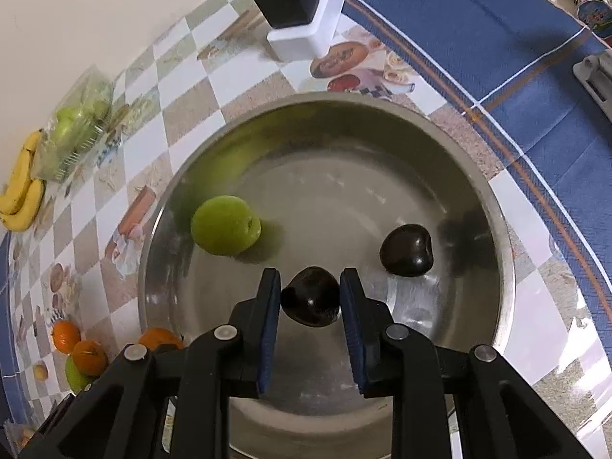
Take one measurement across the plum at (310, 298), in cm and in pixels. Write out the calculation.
True span ≈ 2.7 cm
Opposite edges: (310, 266), (310, 327)
Apparent span = 327 - 266 = 61 px
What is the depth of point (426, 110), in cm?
18.6
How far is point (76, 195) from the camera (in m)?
0.318
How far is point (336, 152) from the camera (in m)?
0.195
